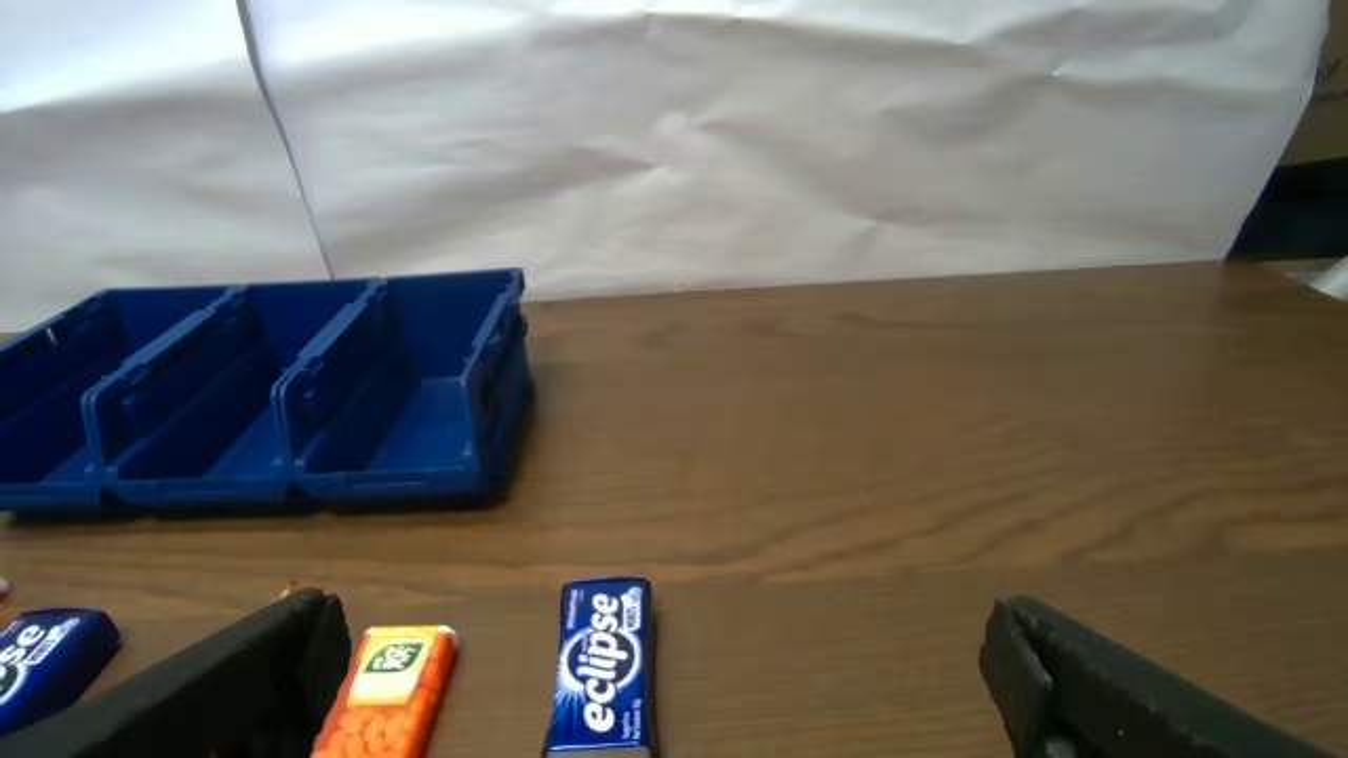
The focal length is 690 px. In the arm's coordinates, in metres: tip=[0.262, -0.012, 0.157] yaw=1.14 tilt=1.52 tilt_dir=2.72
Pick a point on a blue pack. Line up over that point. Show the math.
Blue pack: at (605, 651)
Spot straight below the gripper: below the image
Offset right in the image: about -0.036 m
Offset up in the image: about 0.103 m
Image right, in the arm's axes = (cos(yaw), sin(yaw)) = (cos(1.14), sin(1.14)) = (0.418, 0.909)
Image up, in the arm's axes = (-sin(yaw), cos(yaw)) = (-0.909, 0.418)
Move = offset right * image right + offset up * image up = -0.036 * (0.418, 0.909) + 0.103 * (-0.909, 0.418) = (-0.109, 0.010) m
Target = tip + move = (0.262, -0.012) + (-0.109, 0.010) = (0.153, -0.002) m
Length of the move = sqrt((-0.109)^2 + 0.010^2) = 0.109 m
Already lined up (within 0.02 m)? 0.109 >= 0.02, so no
